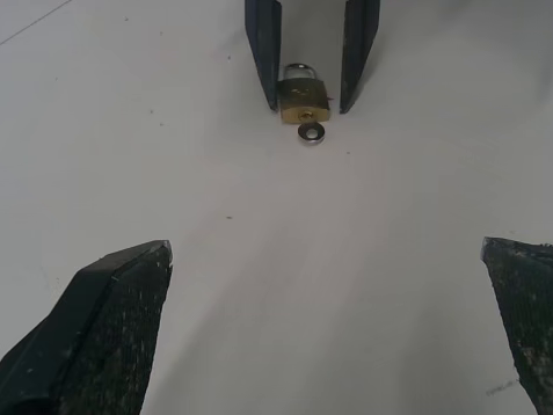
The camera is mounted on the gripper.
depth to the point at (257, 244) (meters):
0.179
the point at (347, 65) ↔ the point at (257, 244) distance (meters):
0.098
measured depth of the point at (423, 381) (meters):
0.133
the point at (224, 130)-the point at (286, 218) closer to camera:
point at (286, 218)
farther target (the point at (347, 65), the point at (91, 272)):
point at (347, 65)
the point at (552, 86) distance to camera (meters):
0.213
